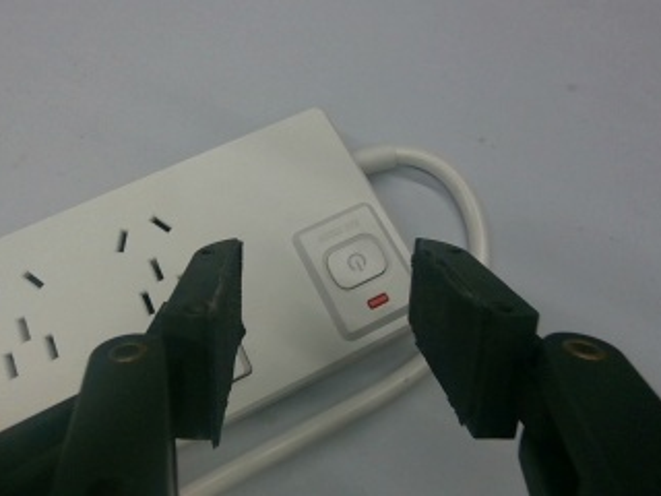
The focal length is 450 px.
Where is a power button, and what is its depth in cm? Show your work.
Position in the image: (356, 259)
Edge pixels: (330, 274), (380, 249)
Apparent span = √((380 - 330)² + (274 - 249)²) = 56 px
Physical span ≈ 1.8 cm
Distance from the camera = focal length × physical span / apparent span = 450 × 1.8 / 56 = 14.5 cm
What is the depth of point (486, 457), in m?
0.147
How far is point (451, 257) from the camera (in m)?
0.092
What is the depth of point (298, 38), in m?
0.207
